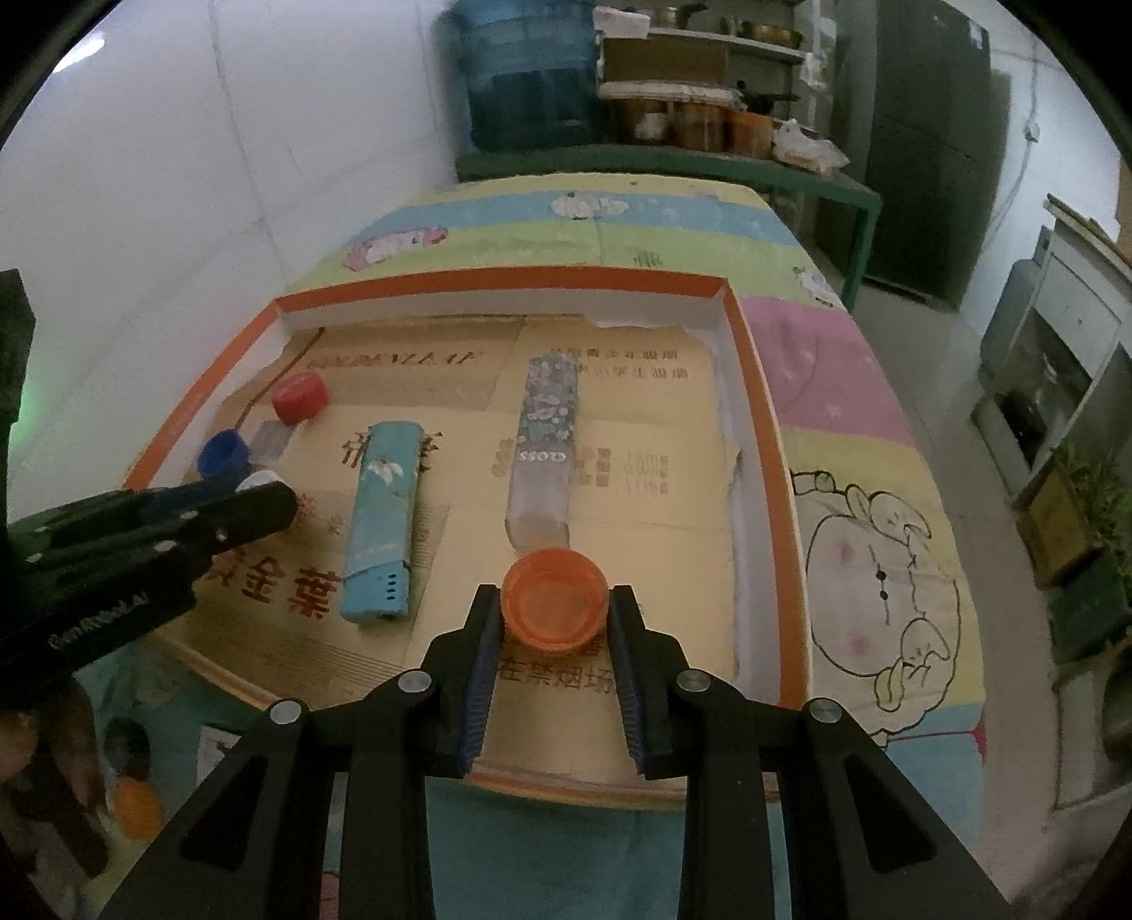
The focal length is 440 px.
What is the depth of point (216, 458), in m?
0.17
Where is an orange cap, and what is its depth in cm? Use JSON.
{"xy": [556, 595], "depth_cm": 12.2}
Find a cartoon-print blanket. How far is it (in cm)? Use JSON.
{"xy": [893, 627], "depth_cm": 11.6}
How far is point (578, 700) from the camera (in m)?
0.12
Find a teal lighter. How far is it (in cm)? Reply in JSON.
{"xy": [375, 582], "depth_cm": 12.9}
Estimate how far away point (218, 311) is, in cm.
27.8
